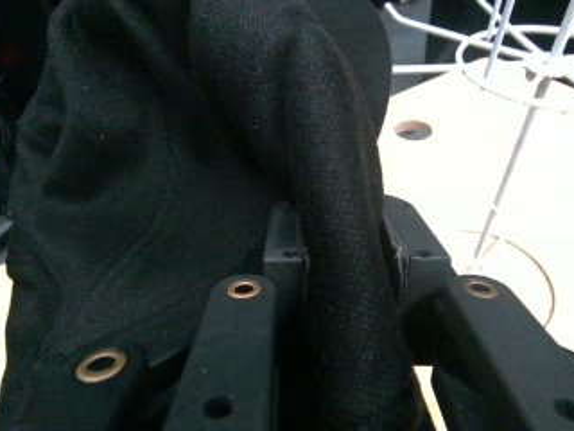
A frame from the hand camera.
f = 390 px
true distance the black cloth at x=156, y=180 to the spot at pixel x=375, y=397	12 centimetres
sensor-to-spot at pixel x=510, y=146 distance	48 centimetres
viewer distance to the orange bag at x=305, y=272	no orange bag visible
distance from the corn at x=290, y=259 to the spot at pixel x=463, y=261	not in this picture
